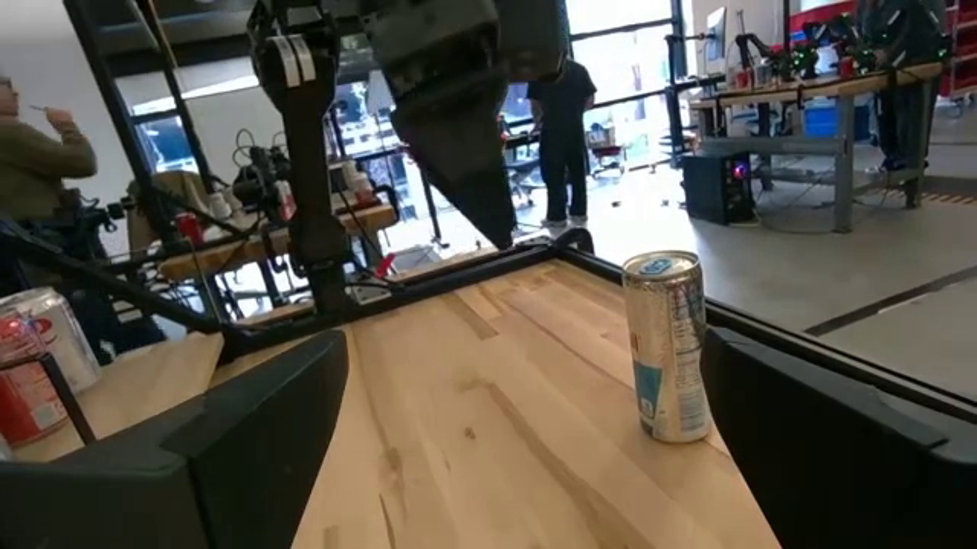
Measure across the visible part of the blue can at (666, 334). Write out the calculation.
Actual size: about 14.0 cm
Opposite edges: (660, 250), (675, 442)
Size in pixels = sqrt((675 - 660)^2 + (442 - 250)^2) = 193 px
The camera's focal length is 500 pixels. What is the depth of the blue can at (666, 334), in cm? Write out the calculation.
Depth = focal length * actual size / size in pixels = 500 * 14.0 / 193 = 36.3 cm
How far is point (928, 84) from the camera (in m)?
2.690
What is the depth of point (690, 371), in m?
0.341
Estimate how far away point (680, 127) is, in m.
4.240
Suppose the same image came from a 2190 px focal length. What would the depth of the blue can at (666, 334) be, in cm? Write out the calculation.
Depth = focal length * actual size / size in pixels = 2190 * 14.0 / 193 = 158.9 cm
